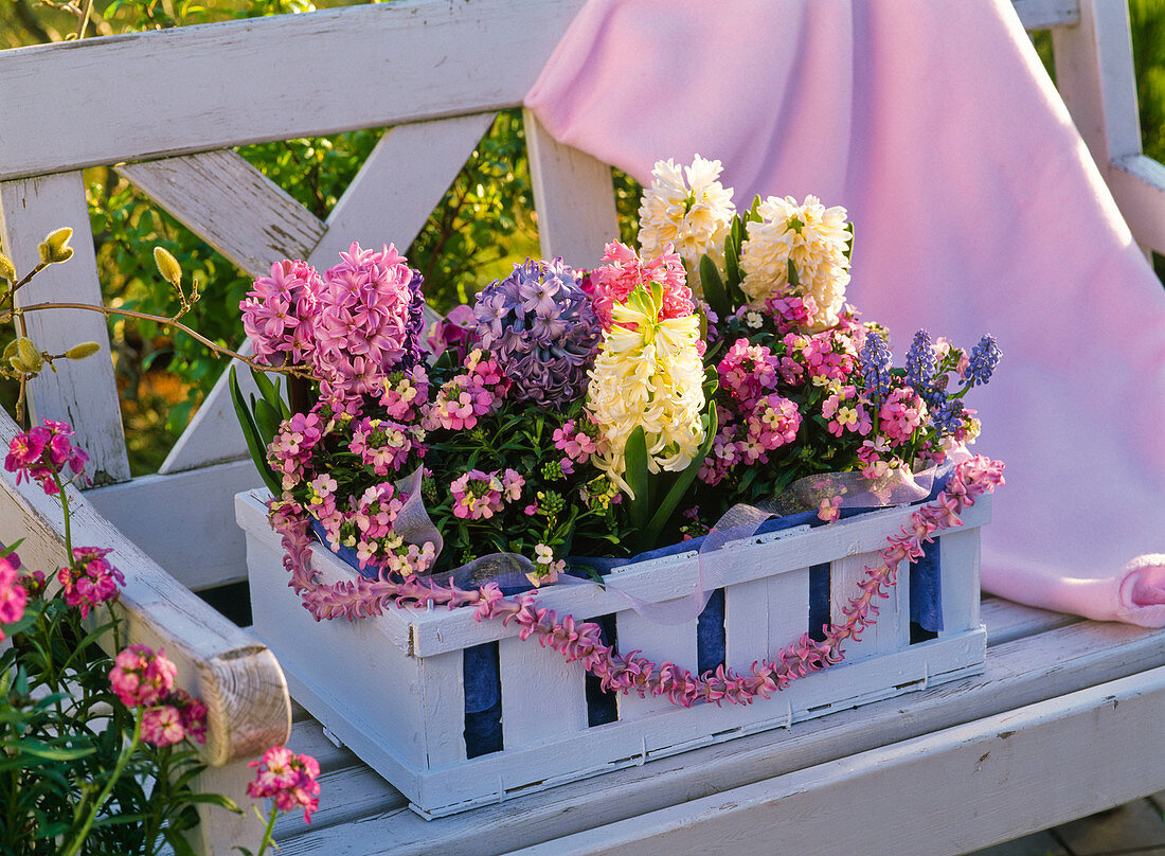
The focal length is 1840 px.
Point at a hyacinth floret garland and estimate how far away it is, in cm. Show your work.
Position in the image: (639, 665)
Opposite edges: (318, 619), (1000, 484)
Apparent span = sqrt((1000 - 318)^2 + (619 - 484)^2) = 695 px
Actual span ≈ 47.9 cm
Distance from the camera = focal length * actual span / apparent span = 1840 * 47.9 / 695 = 126.8 cm
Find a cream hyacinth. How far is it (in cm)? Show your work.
Position in the image: (649, 386)
Opposite edges: (630, 493), (651, 283)
Apparent span = sqrt((651 - 630)^2 + (493 - 283)^2) = 211 px
Actual span ≈ 13.8 cm
Distance from the camera = focal length * actual span / apparent span = 1840 * 13.8 / 211 = 120.3 cm
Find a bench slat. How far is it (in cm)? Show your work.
Position in the image: (230, 207)
Opposite edges: (123, 164), (314, 246)
Apparent span = sqrt((314 - 123)^2 + (246 - 164)^2) = 208 px
Actual span ≈ 18.6 cm
Distance from the camera = focal length * actual span / apparent span = 1840 * 18.6 / 208 = 164.5 cm
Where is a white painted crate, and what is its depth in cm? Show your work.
Position in the image: (544, 691)
Opposite edges: (293, 696), (975, 614)
Apparent span = sqrt((975 - 293)^2 + (696 - 614)^2) = 687 px
Actual span ≈ 47.8 cm
Distance from the camera = focal length * actual span / apparent span = 1840 * 47.8 / 687 = 128.0 cm
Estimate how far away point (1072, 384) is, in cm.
180.0
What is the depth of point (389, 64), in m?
1.666
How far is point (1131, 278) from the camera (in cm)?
178.8
